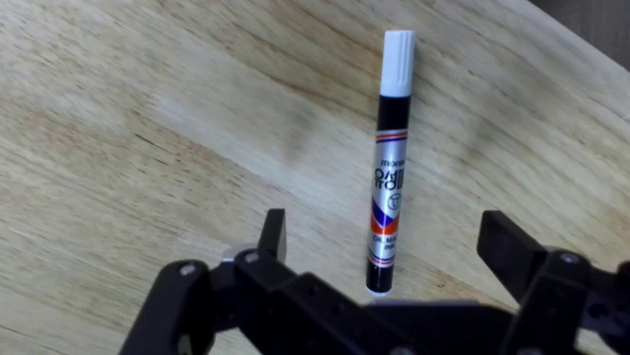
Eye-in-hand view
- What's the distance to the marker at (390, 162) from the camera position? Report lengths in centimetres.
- 17.9cm
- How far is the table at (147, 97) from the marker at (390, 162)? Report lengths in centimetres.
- 12.8cm
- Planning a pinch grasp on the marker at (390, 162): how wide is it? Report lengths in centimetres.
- 1.5cm
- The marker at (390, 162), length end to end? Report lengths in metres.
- 0.143m
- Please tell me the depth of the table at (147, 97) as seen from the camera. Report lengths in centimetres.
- 18.7cm
